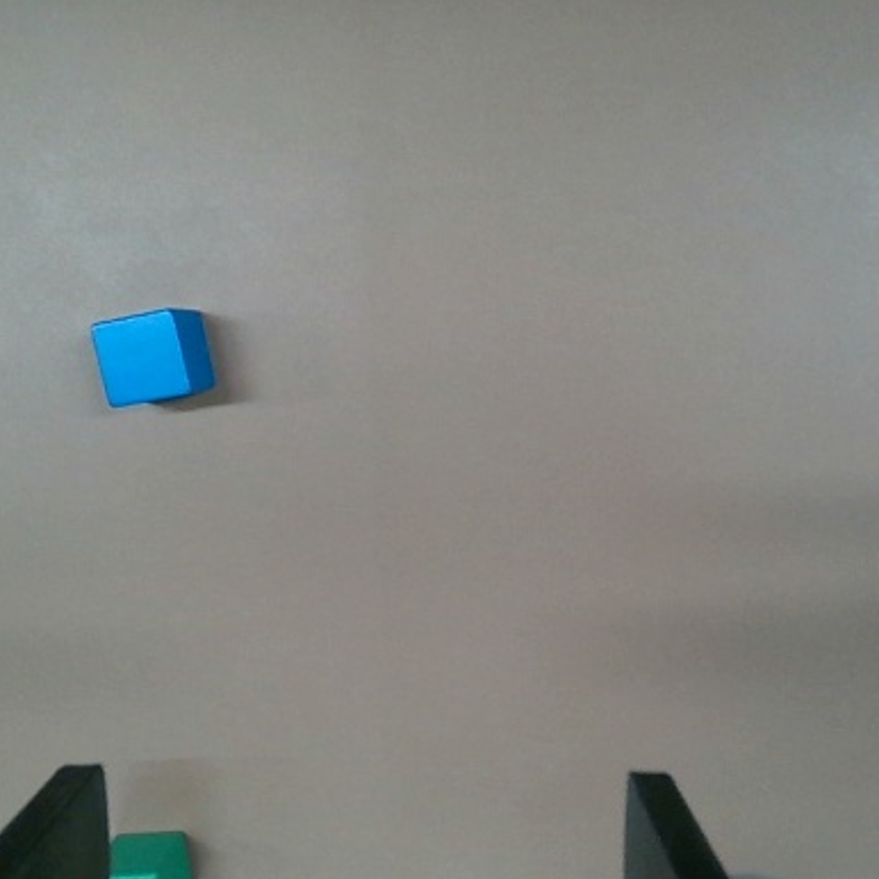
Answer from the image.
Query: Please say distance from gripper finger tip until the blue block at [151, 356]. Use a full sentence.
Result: From the end effector fingertips to the blue block at [151, 356] it is 386 millimeters.
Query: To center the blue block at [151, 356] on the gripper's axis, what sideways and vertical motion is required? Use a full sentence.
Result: In gripper coordinates, pointing the fingers straight at the blue block at [151, 356] calls for a shift of 145 millimeters to the left and 86 millimeters up.
